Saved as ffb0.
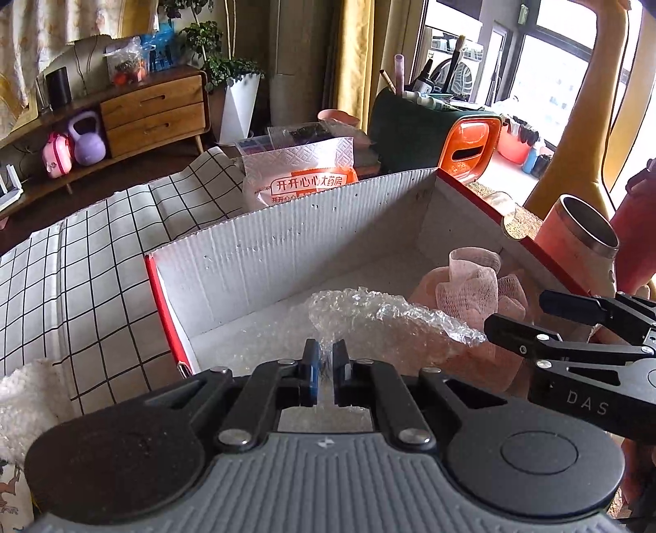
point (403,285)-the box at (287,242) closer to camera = box at (287,242)
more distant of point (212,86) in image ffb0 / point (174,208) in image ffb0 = point (212,86) in image ffb0
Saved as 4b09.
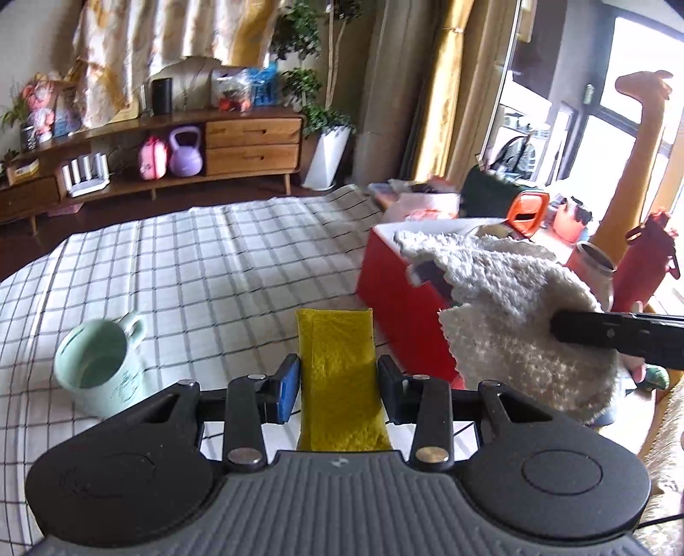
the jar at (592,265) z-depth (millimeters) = 382
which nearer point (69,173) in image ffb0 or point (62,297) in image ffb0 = point (62,297) in image ffb0
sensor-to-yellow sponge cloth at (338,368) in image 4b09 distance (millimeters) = 140
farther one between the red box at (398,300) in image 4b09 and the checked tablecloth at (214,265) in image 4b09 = checked tablecloth
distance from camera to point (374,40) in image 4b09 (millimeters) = 1412
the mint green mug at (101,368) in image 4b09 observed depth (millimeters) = 256
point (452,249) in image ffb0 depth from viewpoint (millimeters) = 299
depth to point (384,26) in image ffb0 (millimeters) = 1097
